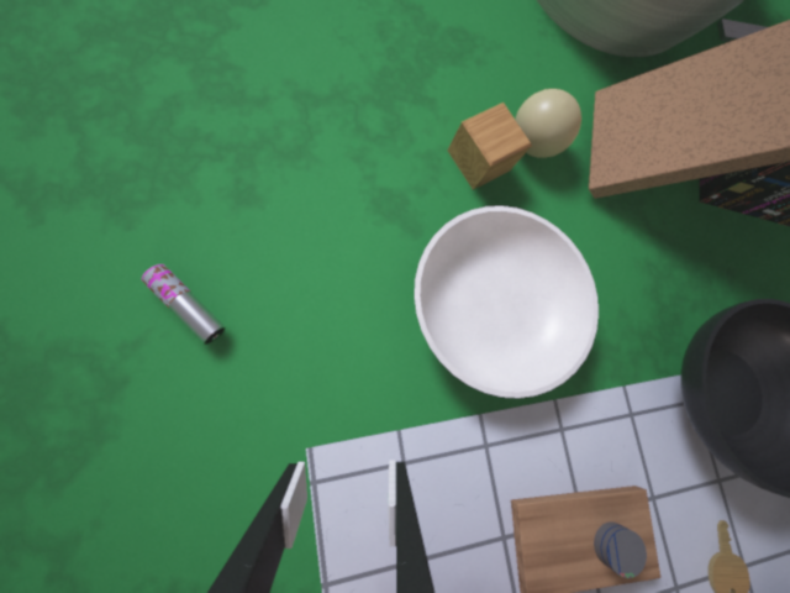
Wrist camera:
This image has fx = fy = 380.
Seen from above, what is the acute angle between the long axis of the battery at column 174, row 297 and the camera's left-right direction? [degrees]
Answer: 44
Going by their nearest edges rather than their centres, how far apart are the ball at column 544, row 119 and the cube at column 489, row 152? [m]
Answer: 0.007
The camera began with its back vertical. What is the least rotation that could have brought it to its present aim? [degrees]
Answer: 75
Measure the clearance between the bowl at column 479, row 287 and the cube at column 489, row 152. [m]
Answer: 0.025
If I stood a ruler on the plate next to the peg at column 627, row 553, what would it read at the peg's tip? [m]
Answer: 0.011
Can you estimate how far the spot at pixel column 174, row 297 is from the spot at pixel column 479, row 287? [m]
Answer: 0.179
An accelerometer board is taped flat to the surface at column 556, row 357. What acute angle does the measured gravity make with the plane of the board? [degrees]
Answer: 39
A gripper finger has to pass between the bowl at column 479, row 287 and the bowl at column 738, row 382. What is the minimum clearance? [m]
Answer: 0.062
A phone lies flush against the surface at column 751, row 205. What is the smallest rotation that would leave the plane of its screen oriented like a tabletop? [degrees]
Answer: 90
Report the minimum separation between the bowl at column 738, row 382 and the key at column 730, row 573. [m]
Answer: 0.034
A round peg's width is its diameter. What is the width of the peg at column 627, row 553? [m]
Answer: 0.024
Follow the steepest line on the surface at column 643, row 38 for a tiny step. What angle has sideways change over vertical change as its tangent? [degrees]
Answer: 14
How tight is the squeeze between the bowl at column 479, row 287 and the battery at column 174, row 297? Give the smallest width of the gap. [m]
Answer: 0.108
